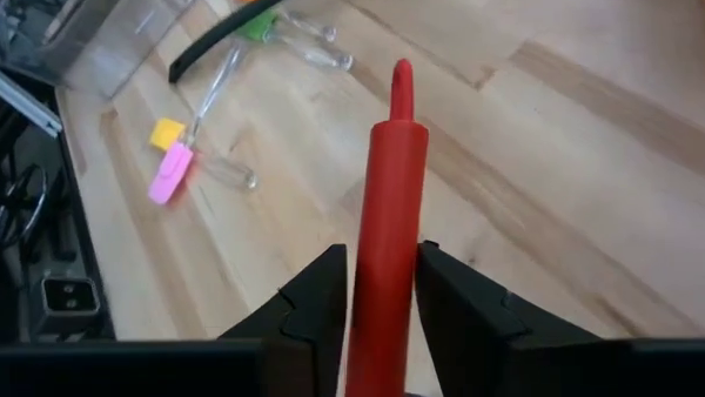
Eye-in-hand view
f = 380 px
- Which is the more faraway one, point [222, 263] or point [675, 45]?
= point [222, 263]
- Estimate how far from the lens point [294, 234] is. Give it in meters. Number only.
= 0.287
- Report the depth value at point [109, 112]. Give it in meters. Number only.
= 0.487
